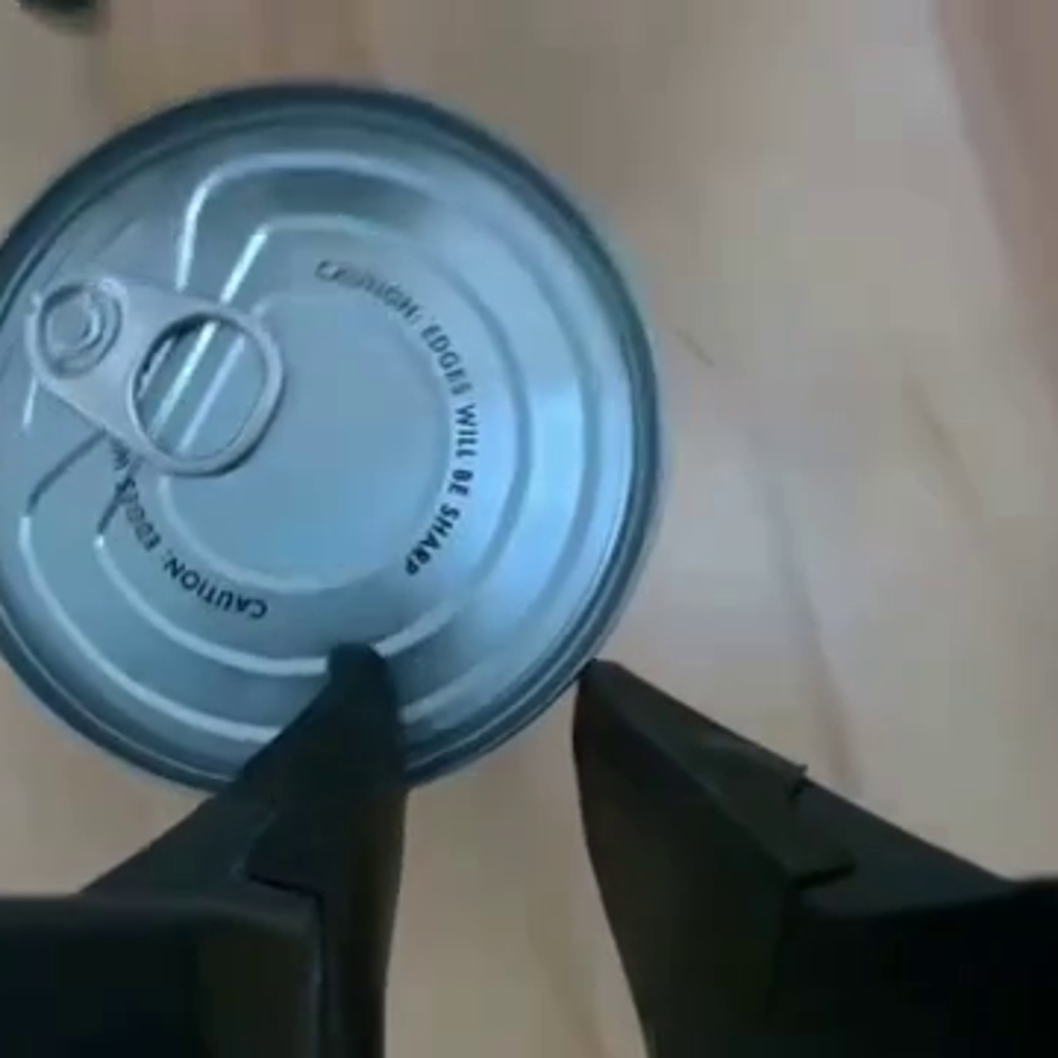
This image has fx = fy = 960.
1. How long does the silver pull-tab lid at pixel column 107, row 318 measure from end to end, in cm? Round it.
3 cm
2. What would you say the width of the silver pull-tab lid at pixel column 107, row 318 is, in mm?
20 mm
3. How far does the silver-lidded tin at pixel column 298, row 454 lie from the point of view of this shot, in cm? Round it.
12 cm
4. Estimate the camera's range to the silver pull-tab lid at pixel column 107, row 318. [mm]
117 mm
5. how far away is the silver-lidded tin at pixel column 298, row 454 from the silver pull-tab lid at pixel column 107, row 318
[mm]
29 mm
